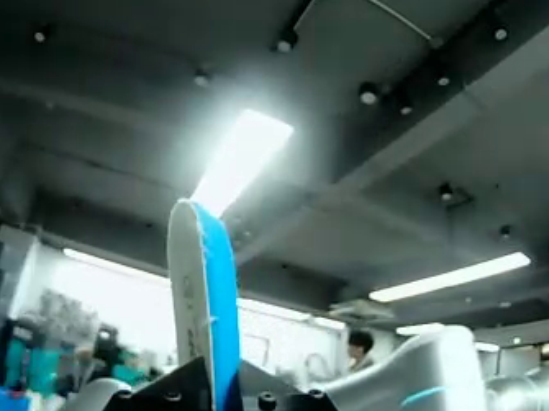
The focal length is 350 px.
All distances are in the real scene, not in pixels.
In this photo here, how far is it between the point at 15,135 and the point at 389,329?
6092 millimetres

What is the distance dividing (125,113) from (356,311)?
13.734 ft

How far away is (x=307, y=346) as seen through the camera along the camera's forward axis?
483.0 cm

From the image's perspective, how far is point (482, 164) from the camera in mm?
2360

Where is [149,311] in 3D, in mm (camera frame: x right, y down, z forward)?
(-1610, 1390, 4173)

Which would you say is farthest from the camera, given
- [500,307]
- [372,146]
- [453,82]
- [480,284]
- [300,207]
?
[500,307]

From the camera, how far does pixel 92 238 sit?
3.957 m

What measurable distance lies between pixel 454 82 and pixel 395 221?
163.7 cm

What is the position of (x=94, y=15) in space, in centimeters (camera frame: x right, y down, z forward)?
(-106.5, -124.0, 173.1)

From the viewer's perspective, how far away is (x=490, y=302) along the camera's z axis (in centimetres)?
471.9

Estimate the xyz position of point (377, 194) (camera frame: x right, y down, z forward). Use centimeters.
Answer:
(89.7, -10.9, 291.9)

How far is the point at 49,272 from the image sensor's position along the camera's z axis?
3854mm

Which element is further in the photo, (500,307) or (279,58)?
(500,307)

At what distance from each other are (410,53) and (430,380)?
187.5cm

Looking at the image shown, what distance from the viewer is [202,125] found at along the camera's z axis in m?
2.578

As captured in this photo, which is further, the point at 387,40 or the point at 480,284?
the point at 480,284

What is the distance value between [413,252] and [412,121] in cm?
214.4

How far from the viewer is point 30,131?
267.7 centimetres

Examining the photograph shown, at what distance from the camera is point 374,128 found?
89.24 inches

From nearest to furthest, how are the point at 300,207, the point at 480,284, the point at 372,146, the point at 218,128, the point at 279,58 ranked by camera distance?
the point at 279,58, the point at 372,146, the point at 218,128, the point at 300,207, the point at 480,284

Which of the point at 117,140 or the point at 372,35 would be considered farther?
the point at 117,140

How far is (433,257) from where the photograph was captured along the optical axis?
3657 mm

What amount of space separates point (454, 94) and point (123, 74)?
2114 mm
